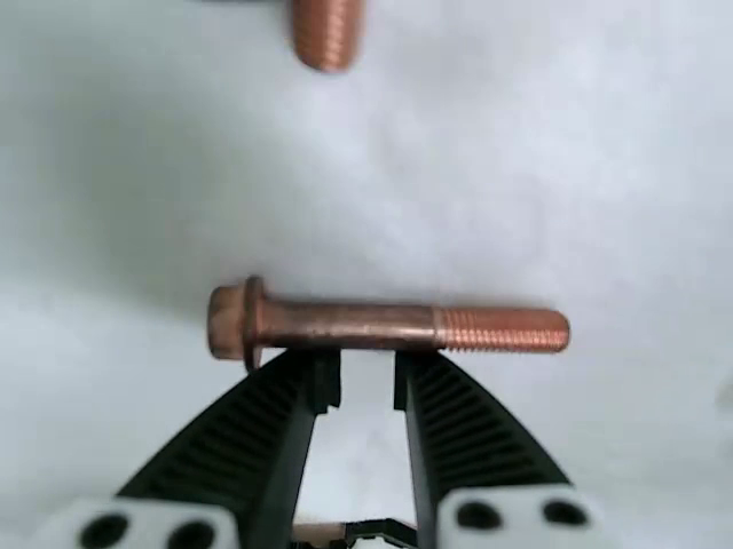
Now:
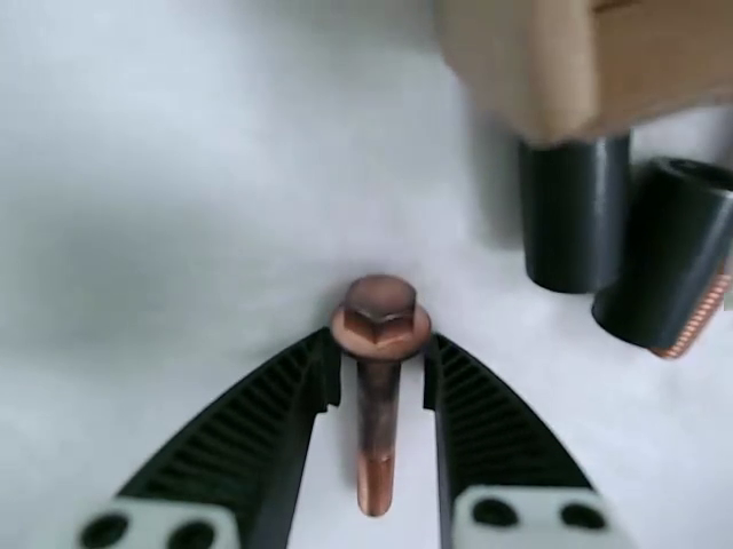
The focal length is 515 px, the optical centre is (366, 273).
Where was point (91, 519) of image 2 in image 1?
on the gripper
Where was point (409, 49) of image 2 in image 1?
out of view
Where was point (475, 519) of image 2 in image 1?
on the gripper
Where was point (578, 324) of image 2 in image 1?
[242, 41]
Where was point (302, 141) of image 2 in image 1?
out of view
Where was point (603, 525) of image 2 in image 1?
on the gripper
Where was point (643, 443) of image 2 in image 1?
[380, 244]
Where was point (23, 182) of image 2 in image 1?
out of view
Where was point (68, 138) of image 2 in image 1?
out of view
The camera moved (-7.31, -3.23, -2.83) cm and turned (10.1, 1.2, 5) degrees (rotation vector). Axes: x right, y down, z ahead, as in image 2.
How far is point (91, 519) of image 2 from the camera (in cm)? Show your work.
Match in image 1: it moves with the camera, so can't triangulate
Depth by eye ≈ 7.3 cm
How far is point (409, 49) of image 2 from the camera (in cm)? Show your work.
Match in image 1: out of view, so can't triangulate
Depth by eye ≈ 8.7 cm
